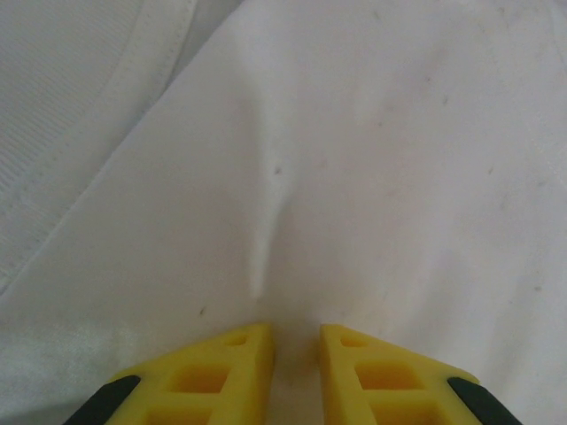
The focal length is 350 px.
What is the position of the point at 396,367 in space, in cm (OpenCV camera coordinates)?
(2.2, 3.1, 7.0)

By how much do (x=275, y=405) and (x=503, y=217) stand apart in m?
0.10

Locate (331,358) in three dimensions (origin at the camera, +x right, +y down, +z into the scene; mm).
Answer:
(9, 30, 71)

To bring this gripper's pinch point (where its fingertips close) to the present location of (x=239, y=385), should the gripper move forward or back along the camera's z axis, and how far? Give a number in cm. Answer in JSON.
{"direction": "back", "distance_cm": 3.1}

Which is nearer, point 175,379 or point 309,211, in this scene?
point 175,379

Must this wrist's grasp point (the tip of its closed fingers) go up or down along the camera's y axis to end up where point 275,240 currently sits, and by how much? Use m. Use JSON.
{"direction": "up", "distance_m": 0.028}

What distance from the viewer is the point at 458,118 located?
112 millimetres

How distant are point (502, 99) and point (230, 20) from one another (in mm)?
94

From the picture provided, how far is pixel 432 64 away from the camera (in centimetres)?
10.9

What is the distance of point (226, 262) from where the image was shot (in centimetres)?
8.8

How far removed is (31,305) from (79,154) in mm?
35

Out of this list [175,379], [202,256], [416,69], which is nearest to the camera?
[175,379]

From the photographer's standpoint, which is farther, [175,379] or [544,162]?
[544,162]

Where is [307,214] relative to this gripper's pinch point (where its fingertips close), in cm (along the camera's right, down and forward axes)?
(0.4, -3.5, 0.3)

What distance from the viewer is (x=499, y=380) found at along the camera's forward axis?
121mm

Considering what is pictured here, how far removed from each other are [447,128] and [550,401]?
4.38 inches

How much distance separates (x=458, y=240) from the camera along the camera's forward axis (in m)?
0.11

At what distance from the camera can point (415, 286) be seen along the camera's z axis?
0.11 m

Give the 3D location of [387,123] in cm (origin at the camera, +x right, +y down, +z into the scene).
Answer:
(3.0, -2.7, 10.4)

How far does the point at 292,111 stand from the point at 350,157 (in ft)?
0.07

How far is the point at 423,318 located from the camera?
10.8cm

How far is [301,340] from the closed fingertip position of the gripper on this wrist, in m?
0.003

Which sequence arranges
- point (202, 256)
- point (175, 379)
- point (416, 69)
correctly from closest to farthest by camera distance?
point (175, 379) < point (202, 256) < point (416, 69)

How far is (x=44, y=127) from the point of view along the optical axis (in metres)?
0.07

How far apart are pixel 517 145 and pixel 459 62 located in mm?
37

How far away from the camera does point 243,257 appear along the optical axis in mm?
90

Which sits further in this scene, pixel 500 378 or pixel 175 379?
pixel 500 378
